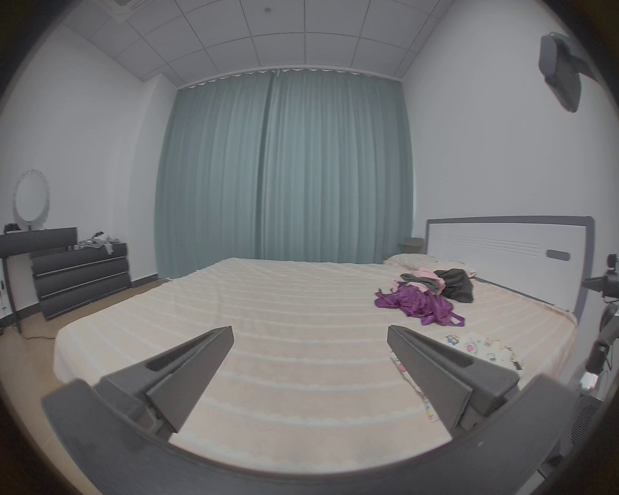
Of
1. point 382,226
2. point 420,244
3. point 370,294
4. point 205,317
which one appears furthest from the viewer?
point 382,226

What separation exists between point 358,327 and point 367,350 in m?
0.11

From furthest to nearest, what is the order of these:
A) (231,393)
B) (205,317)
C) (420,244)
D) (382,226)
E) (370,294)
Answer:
(382,226), (420,244), (370,294), (205,317), (231,393)

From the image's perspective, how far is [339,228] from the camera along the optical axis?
1.75 meters

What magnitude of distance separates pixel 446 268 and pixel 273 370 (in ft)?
3.83

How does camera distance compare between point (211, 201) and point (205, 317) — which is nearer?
point (205, 317)

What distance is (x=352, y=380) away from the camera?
280mm

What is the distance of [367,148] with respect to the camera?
1.67 metres

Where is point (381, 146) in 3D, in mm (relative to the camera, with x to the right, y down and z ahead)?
(850, -1189, 1690)

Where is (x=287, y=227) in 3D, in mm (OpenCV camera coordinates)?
(-224, -220, 1753)

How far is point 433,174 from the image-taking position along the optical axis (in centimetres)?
136.4

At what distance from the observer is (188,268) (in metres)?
1.78

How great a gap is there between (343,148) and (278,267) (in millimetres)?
1456

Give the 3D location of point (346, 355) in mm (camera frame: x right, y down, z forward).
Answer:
(92, 264, 360)

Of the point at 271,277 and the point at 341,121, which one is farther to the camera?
the point at 341,121

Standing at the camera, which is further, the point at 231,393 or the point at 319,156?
the point at 319,156

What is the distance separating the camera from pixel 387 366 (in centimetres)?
31.3

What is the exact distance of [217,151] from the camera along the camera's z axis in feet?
5.41

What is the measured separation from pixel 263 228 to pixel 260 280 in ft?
3.10

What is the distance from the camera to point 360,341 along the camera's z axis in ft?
1.35

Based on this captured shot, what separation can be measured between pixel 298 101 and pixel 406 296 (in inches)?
89.23

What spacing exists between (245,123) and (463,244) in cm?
249.8

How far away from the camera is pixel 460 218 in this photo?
1.05 metres
